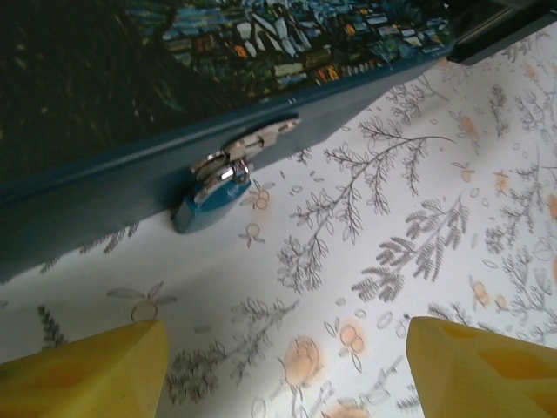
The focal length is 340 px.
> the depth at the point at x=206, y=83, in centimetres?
about 6.5 cm
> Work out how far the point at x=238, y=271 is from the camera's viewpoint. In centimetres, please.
about 13.6 cm
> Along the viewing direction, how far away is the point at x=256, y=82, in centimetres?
about 7.1 cm
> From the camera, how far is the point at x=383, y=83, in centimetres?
about 9.6 cm
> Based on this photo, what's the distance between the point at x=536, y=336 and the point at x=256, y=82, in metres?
about 0.244 m
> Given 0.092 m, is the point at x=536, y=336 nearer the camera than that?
nope
